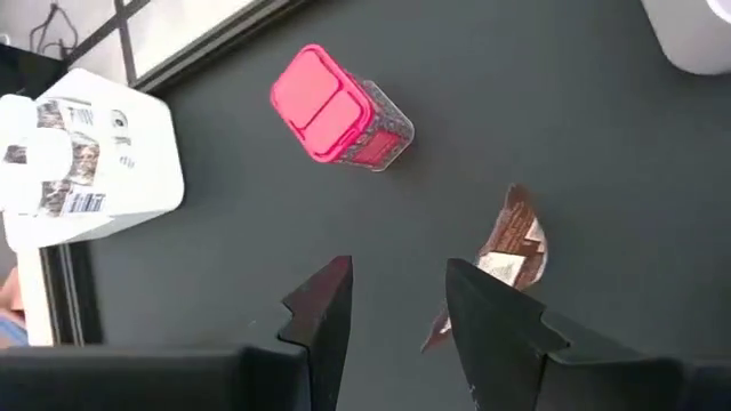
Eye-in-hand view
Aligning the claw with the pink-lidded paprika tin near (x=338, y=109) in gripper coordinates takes 2.8 cm left and 3.4 cm up.
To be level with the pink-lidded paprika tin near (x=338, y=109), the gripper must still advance 12.4 cm.
